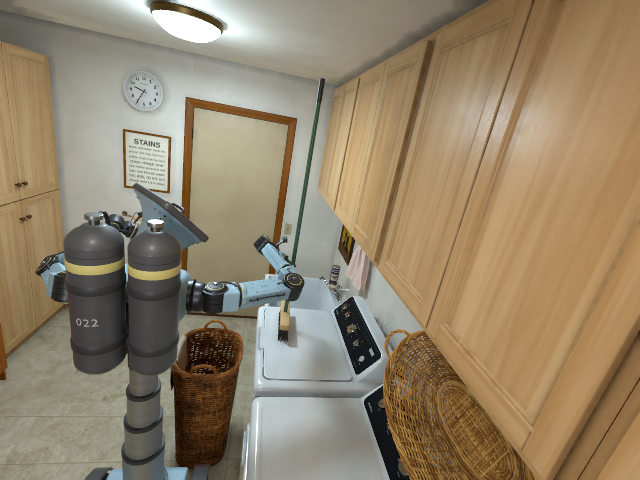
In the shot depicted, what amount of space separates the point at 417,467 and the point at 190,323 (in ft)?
8.862

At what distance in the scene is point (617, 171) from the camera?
1.545 ft

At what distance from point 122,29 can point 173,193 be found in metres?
1.248

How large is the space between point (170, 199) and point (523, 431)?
2988 millimetres

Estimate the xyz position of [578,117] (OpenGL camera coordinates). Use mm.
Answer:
(447, 212, -540)

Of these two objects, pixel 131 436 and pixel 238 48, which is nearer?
pixel 131 436

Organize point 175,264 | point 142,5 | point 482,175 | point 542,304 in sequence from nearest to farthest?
point 542,304
point 482,175
point 175,264
point 142,5

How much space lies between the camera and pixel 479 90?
2.652ft

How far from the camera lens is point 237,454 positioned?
6.531 feet

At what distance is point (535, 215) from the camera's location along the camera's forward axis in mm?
602

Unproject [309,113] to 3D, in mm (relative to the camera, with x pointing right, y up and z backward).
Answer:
(-94, 1138, -2813)

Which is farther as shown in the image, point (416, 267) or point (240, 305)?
point (240, 305)

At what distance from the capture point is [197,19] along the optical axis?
148.6 cm

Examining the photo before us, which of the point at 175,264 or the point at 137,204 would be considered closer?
the point at 175,264

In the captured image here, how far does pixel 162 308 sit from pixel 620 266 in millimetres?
1030

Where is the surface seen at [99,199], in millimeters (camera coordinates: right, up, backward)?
(-1968, 361, -2789)

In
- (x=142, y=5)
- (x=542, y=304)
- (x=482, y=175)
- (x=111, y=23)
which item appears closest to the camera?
(x=542, y=304)

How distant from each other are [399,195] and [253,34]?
1.265m

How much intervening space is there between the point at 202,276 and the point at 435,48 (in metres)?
2.847

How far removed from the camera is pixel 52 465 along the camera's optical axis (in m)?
1.753

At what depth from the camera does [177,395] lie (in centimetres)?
168.5

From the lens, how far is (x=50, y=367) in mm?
2362

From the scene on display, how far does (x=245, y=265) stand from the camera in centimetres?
321.3
